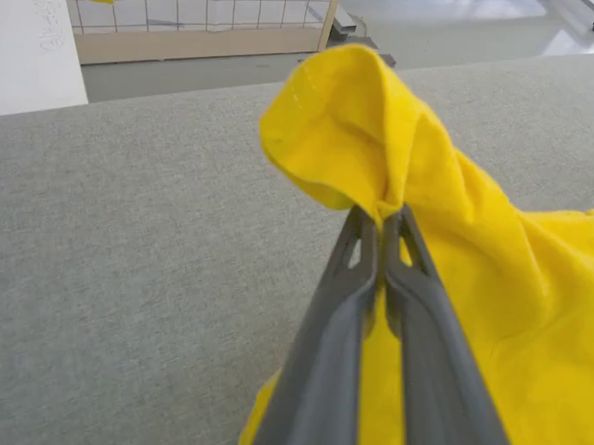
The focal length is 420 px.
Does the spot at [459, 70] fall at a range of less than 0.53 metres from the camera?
yes
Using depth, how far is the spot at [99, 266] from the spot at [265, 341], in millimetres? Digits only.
88
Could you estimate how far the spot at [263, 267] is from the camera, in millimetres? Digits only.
231
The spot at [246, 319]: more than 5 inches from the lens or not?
yes
